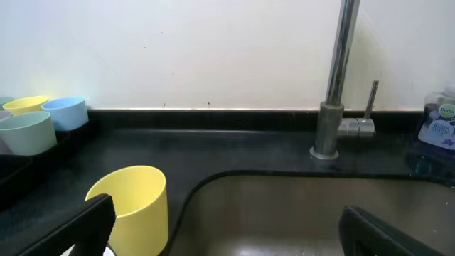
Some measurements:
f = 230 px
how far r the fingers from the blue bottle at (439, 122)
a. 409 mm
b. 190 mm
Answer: a
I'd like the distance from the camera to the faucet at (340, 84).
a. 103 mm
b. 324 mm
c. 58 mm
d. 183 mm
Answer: b
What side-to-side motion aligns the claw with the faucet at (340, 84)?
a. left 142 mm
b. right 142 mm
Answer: b
